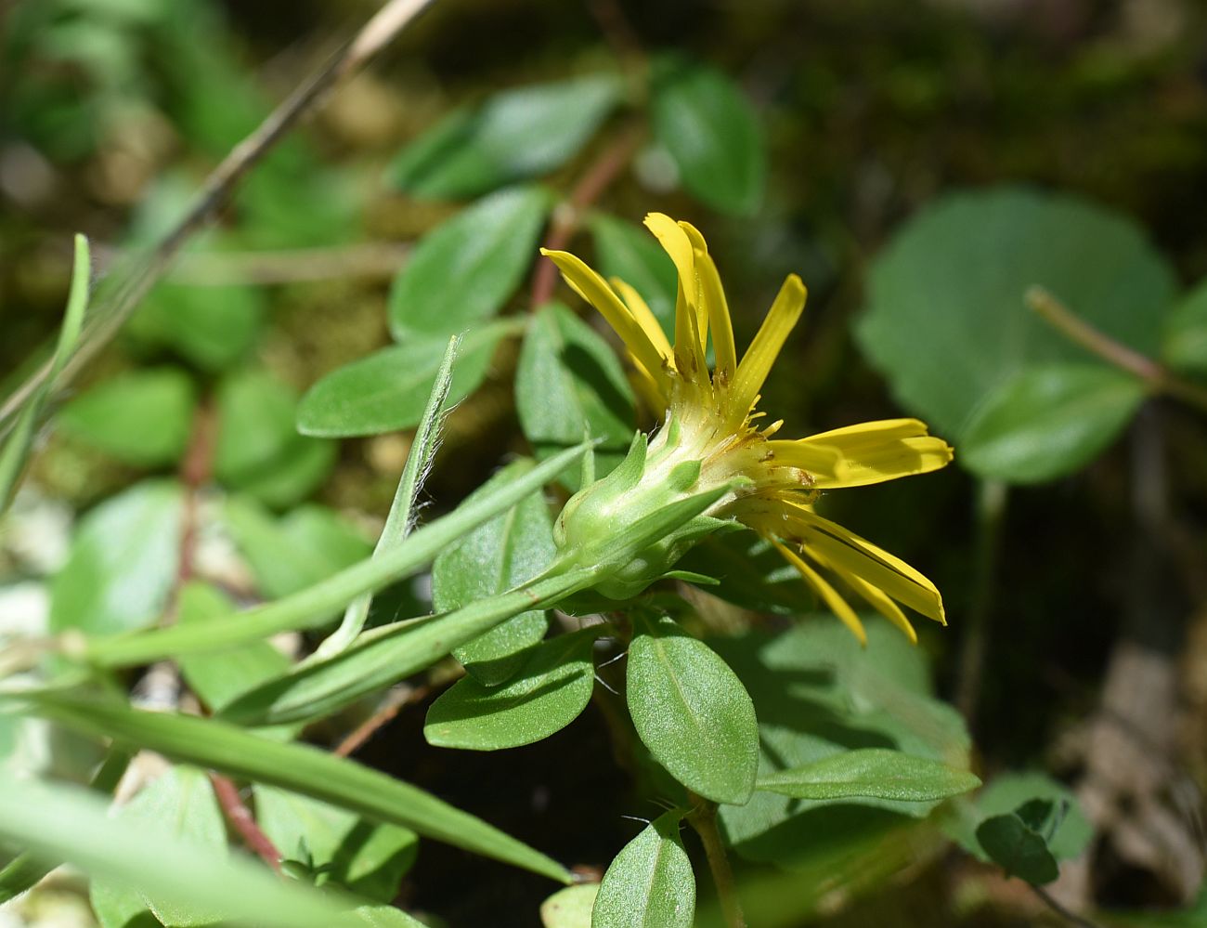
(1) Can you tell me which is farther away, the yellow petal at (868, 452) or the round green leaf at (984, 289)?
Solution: round green leaf
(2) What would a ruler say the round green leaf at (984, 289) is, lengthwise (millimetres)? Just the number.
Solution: 25
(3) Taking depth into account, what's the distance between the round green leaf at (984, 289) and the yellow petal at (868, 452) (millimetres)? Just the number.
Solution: 51
